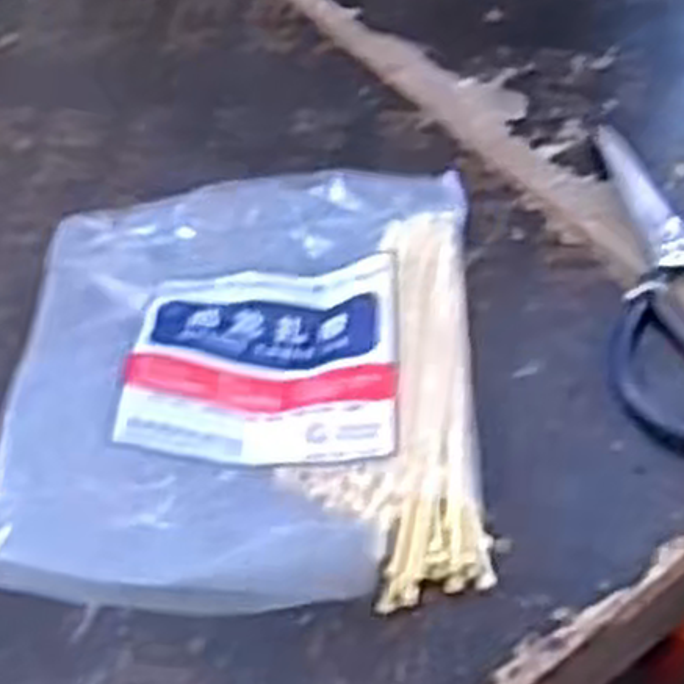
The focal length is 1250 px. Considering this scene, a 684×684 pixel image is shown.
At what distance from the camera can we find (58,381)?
0.536m

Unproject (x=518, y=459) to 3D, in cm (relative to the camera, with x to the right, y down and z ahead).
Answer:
(7.6, 5.0, 52.9)

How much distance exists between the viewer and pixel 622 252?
587 millimetres

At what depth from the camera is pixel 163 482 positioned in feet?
1.635

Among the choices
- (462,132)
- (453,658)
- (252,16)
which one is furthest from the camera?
(252,16)

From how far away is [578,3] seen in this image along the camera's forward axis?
28.41 inches

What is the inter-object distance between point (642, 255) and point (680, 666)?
0.572m

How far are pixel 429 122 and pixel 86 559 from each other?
0.314m

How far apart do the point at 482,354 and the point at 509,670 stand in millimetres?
153

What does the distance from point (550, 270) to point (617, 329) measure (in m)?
0.048

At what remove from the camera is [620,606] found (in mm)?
478

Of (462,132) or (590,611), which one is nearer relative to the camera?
(590,611)

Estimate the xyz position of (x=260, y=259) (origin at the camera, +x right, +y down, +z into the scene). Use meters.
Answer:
(-0.039, -0.040, 0.610)

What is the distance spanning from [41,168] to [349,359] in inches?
9.64

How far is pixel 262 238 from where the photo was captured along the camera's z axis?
620mm

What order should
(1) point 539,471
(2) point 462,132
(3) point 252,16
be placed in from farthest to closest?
1. (3) point 252,16
2. (2) point 462,132
3. (1) point 539,471

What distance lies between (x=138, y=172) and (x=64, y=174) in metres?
0.041

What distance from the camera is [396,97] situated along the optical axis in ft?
2.247

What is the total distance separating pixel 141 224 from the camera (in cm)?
64.3

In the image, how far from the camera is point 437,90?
683 mm

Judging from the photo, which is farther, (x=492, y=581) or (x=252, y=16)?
(x=252, y=16)

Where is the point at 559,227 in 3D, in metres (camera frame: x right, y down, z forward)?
(0.107, -0.056, 0.606)

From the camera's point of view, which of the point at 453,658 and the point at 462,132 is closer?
the point at 453,658
